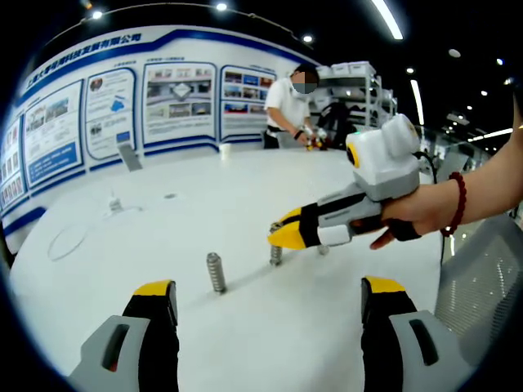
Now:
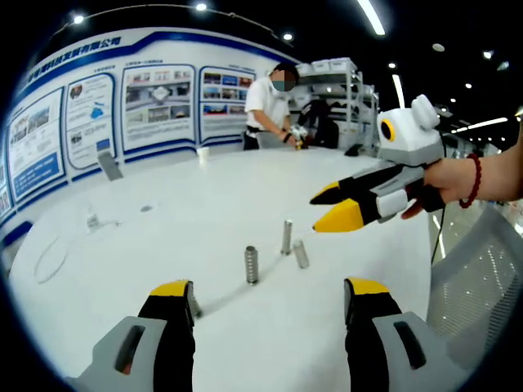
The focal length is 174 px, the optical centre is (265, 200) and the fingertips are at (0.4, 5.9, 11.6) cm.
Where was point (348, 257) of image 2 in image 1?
[364, 253]
